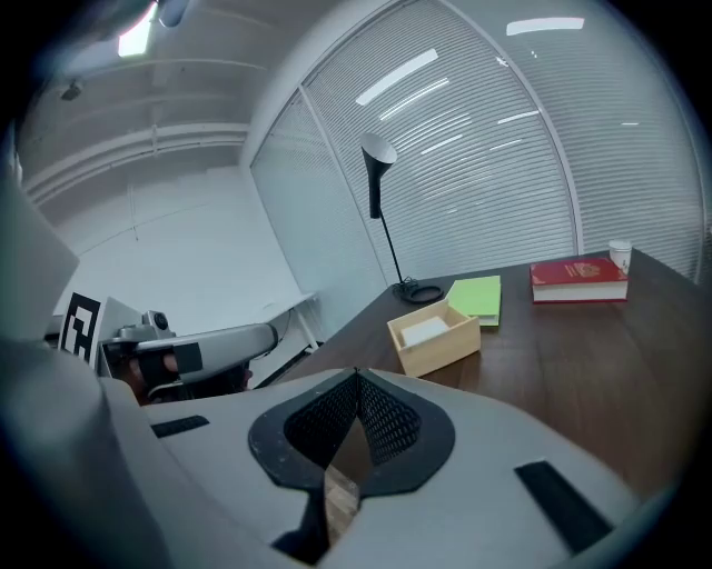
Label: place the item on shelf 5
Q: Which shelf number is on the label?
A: The label says shelf 5.
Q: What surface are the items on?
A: A dark brown wooden table
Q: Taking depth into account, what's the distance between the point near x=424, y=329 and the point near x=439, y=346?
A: 7.3 centimeters
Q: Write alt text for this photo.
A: Fisheye view over a gripper of a dark table with a lamp, books, a wooden box and a cup.
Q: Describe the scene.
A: A wide fisheye view looks past a gripper at a dark tabletop holding a black lamp, a light wooden box with something white inside, a green book or notebook, a thick red book and a white cup. Behind the table are glass panels with blinds, reflecting ceiling lights. Another gripper-like device with a black and white marker is visible on the left.
